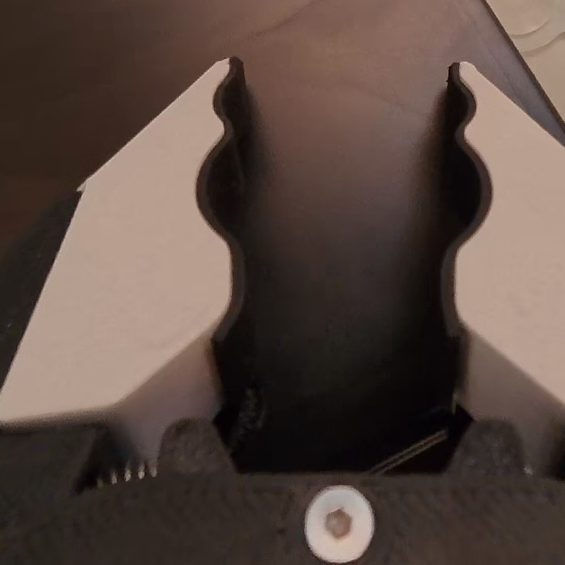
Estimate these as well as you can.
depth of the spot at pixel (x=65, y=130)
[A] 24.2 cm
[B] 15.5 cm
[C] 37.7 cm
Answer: B
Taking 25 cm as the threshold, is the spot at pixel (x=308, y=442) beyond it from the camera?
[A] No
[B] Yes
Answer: A
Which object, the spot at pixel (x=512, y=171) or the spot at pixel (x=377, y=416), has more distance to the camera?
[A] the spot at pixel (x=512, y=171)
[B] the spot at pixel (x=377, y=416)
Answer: B
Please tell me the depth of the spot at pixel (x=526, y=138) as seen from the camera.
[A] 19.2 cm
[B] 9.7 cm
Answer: B
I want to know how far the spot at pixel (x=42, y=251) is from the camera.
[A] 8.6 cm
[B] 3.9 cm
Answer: A
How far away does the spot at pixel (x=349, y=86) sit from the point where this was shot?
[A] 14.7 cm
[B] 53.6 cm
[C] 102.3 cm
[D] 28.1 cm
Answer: A
